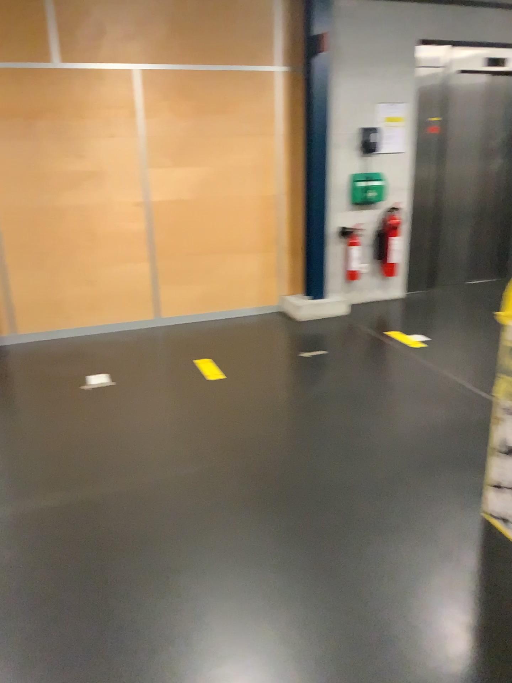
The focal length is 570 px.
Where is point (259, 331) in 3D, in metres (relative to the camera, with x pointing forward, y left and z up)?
(4.71, -0.03, 0.03)

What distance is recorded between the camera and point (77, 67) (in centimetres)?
418

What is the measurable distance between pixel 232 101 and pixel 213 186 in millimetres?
695

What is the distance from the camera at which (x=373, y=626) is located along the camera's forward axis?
1787 mm

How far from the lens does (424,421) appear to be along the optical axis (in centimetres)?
310

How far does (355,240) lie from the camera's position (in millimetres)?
4938

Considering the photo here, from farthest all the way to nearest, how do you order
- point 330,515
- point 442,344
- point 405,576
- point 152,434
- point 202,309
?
point 202,309
point 442,344
point 152,434
point 330,515
point 405,576

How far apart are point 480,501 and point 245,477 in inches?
40.0

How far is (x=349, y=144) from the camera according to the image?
466cm

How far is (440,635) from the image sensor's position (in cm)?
175

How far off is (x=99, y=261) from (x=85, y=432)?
6.40 ft

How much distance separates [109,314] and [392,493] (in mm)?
3087

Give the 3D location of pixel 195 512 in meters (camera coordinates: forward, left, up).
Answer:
(2.39, 0.25, -0.75)

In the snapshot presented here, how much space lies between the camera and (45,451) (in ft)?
9.53

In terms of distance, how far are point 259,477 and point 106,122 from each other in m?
3.10

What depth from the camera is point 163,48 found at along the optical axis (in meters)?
4.38

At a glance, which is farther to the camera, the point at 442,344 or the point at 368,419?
the point at 442,344

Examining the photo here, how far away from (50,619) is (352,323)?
11.3 feet

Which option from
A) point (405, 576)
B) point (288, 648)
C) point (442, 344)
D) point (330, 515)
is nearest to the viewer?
point (288, 648)

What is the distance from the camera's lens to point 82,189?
14.6ft

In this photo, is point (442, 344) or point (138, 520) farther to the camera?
point (442, 344)

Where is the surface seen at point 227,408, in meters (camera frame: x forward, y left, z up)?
(3.36, 0.17, -0.44)
